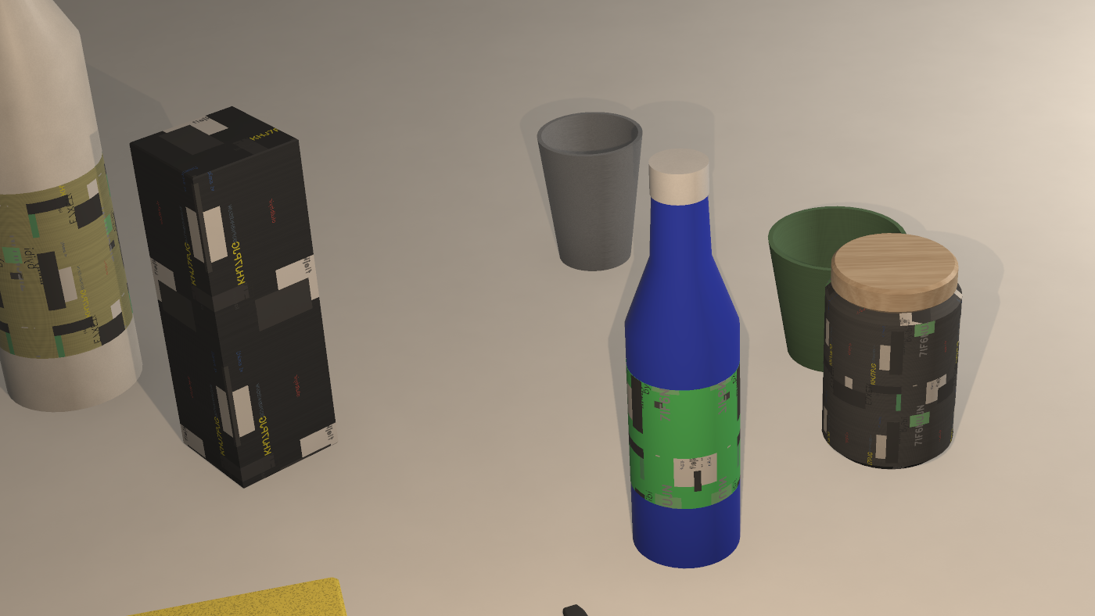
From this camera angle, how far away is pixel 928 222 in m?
1.35

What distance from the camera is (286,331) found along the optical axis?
3.551 ft

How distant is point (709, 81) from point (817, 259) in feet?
1.36

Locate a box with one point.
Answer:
(237, 291)

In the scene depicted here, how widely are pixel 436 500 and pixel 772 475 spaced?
196 millimetres

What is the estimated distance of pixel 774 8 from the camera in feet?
5.68

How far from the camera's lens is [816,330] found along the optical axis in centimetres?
116.1

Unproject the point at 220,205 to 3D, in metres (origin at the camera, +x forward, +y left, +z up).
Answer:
(1.019, 0.179, 0.056)

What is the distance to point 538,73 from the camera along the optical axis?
162.8cm

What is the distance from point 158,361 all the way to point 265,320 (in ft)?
0.64

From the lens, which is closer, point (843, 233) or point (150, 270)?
point (843, 233)

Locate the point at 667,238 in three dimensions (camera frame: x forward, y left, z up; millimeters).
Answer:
(933, -60, 35)

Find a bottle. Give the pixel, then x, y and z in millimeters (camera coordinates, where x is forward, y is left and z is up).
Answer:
(683, 379), at (955, -70, -37)

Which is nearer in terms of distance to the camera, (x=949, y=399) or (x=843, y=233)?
(x=949, y=399)

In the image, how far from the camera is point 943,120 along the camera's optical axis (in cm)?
149.8

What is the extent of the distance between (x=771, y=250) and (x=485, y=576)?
288mm

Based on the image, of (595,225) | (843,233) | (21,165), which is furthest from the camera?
(595,225)

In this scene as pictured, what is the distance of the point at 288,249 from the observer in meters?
1.06

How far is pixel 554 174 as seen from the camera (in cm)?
127.7
